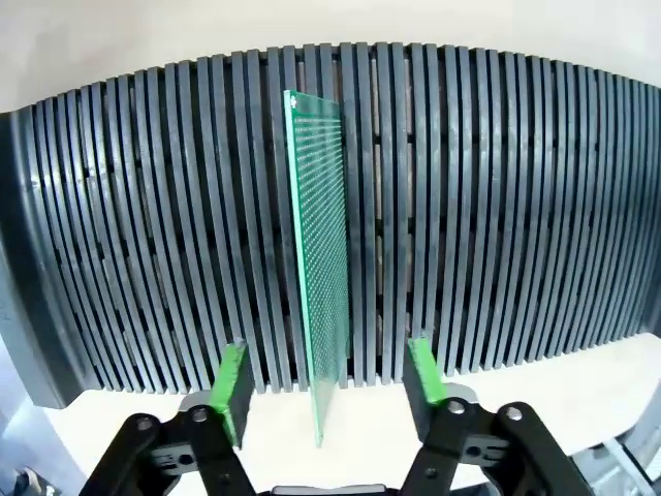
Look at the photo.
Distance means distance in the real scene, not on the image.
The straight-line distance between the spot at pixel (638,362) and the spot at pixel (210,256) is 38 centimetres.
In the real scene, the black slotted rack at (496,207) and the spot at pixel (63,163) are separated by 23 centimetres, point to point.
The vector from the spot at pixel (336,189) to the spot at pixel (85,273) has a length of 15 centimetres.
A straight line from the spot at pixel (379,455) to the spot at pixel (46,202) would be 28 centimetres long.
